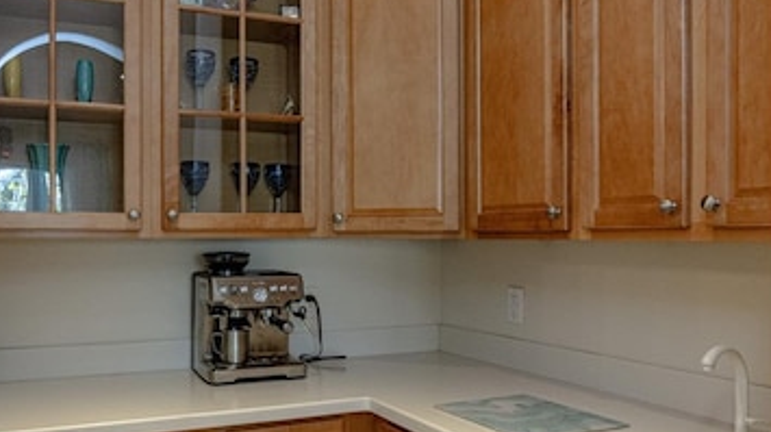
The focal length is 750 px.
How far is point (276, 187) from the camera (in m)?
2.28
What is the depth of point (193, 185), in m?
2.19
